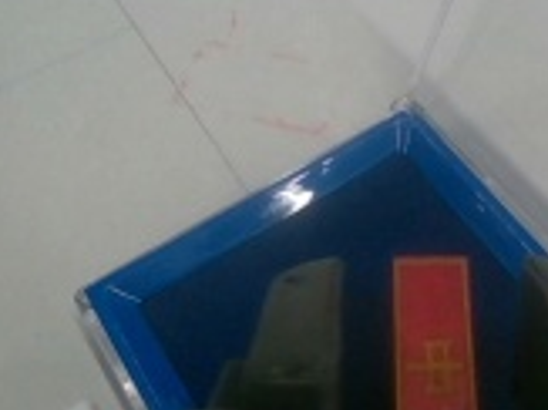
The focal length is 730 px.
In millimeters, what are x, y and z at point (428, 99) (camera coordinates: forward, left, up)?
(191, -41, 27)

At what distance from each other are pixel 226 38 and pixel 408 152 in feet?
0.25

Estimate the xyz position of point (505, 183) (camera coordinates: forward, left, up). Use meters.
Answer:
(0.173, -0.056, 0.005)

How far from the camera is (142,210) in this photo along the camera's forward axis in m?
0.18

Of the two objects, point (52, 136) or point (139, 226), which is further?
point (52, 136)

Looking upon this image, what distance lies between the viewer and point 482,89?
190 mm

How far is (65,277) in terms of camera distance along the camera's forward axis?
0.582 ft

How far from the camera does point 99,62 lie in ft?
0.71

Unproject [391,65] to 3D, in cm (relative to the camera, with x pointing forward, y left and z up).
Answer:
(20.0, -3.2, 3.7)

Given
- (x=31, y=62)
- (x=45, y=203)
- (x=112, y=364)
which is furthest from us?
(x=31, y=62)

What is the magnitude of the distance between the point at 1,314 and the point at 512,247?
116mm

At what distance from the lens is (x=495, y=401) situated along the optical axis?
0.13 m

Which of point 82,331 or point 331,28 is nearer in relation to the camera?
point 82,331

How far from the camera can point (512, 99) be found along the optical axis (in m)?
0.19

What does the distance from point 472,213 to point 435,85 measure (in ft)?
0.18

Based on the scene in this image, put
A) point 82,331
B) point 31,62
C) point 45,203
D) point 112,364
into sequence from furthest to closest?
point 31,62, point 45,203, point 82,331, point 112,364

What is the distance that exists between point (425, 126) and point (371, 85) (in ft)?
0.12

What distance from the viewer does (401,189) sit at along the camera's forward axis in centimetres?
15.8

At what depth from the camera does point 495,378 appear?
0.13 m

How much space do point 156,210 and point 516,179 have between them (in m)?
0.09

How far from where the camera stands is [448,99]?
0.19 m

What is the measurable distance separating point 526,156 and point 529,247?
4.2 cm
